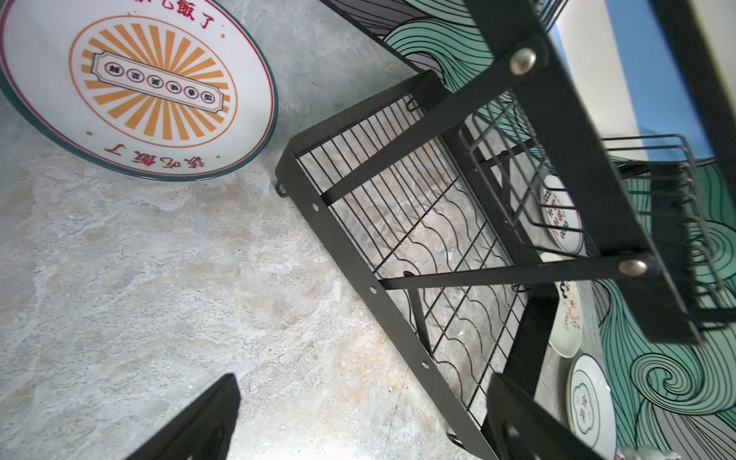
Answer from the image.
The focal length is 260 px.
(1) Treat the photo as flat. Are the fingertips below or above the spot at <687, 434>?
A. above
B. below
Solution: A
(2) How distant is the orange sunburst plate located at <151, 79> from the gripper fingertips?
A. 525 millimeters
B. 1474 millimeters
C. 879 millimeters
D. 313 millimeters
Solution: D
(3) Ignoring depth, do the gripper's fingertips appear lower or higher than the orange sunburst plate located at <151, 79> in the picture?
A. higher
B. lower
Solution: B
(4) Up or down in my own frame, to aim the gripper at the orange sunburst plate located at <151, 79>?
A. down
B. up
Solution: B
